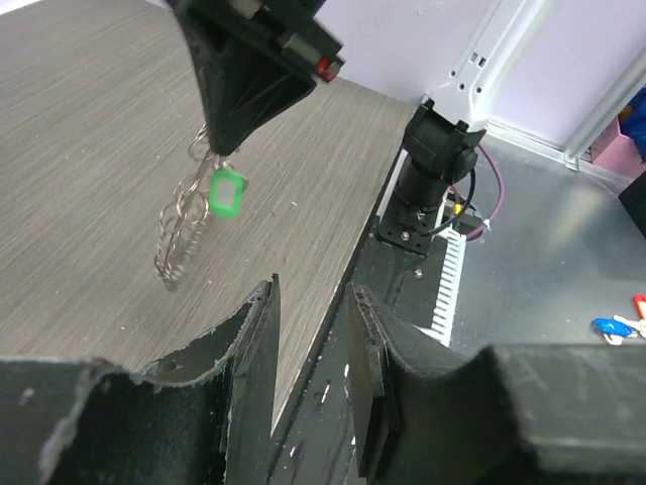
The real-world distance between the spot at pixel (384, 377) and the green key @ (226, 192) is approximately 22.9 centimeters.
The real-world distance between the spot at pixel (32, 52) and the spot at pixel (66, 433) is approximately 78.9 centimeters.
The real-world distance between the spot at pixel (465, 140) and the spot at pixel (593, 171) is approximately 42.9 centimeters.
The real-world distance between the spot at pixel (282, 194) and the spot at pixel (441, 34) is approximately 41.6 centimeters.
The camera sees the spot at pixel (441, 34) at a depth of 67.3 centimeters.
